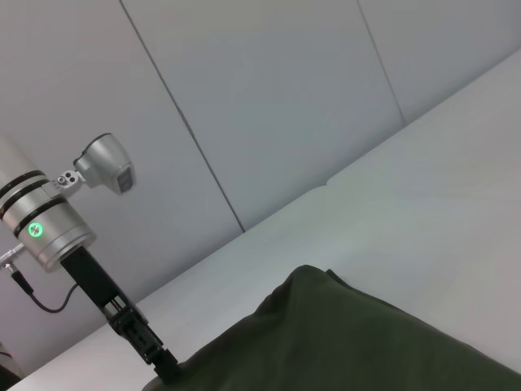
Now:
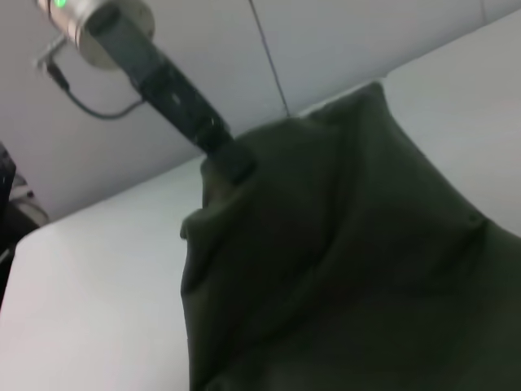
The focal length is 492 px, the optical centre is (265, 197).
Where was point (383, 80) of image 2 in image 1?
[323, 187]
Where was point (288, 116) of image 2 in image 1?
[244, 231]
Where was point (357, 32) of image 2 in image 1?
[293, 149]
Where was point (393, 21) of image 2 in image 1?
[323, 135]
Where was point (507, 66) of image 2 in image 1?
[425, 162]
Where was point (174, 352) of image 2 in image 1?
out of view
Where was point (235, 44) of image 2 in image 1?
[185, 177]
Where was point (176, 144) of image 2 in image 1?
[140, 276]
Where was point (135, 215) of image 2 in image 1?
[106, 356]
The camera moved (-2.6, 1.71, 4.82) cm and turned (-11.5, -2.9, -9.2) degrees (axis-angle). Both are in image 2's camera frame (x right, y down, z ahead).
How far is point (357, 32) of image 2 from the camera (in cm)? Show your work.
Same point in image 1: (293, 149)
Lens distortion: small
Corrected for the turn = (293, 149) rotated by (11.5, 2.9, 9.2) degrees = (336, 53)
Shift in x = 336 − 357 = -21 px
Pixels from centre = 336 − 265 = 71 px
Depth = (focal length × move right − pixels from centre × move ahead) / shift = (492 × (-2.6) − 71 × 4.82) / (-21) = (-1279.2 − 342.22) / (-21) = -1621.42 / (-21) = 77.2 cm
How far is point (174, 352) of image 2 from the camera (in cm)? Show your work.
Same point in image 1: out of view, so can't triangulate
Depth by eye ≈ 36.3 cm
